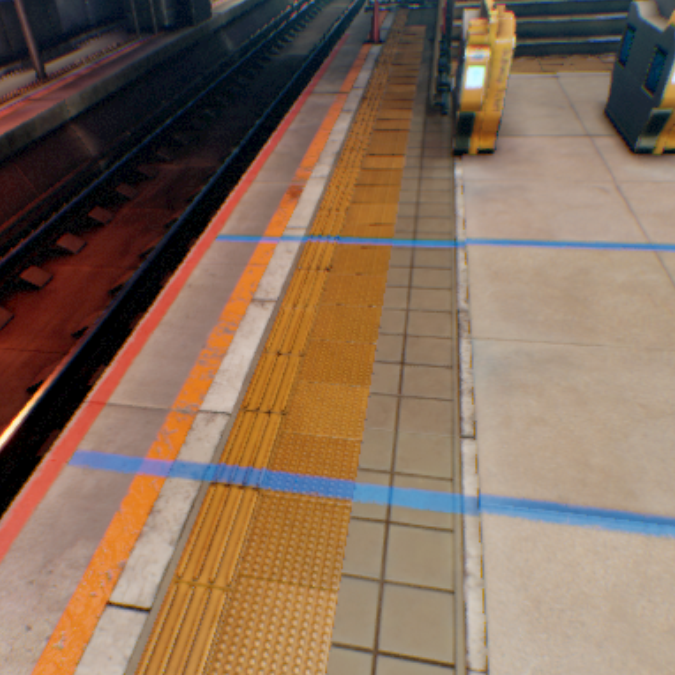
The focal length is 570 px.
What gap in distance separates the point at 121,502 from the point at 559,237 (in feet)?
14.5

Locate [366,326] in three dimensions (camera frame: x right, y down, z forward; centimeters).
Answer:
(20, -6, 438)

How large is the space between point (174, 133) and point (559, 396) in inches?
436

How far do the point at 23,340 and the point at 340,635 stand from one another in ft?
18.7

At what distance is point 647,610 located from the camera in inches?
98.9

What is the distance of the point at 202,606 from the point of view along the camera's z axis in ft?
8.04

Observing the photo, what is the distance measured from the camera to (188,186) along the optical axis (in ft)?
34.0

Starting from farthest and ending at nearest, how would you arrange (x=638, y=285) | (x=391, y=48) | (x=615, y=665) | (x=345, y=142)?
1. (x=391, y=48)
2. (x=345, y=142)
3. (x=638, y=285)
4. (x=615, y=665)

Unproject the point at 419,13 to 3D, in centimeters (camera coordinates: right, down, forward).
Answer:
(206, -859, 1674)

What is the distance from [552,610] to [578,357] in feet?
6.43

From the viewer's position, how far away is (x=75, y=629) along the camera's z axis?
2.36 meters

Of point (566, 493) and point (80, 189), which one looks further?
point (80, 189)

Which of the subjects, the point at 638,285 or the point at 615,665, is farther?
the point at 638,285

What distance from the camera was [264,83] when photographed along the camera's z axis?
651 inches

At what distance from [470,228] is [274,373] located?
2.74 metres

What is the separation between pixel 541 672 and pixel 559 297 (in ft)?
9.88

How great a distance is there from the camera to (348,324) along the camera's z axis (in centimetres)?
441

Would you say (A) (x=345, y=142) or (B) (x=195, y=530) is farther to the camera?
(A) (x=345, y=142)

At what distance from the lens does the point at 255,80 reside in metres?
16.9

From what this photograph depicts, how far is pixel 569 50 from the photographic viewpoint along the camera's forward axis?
11308mm

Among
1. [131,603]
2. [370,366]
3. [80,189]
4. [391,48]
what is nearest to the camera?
[131,603]

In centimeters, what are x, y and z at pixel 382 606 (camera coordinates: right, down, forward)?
(20, 124, 251)

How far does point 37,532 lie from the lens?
2796mm
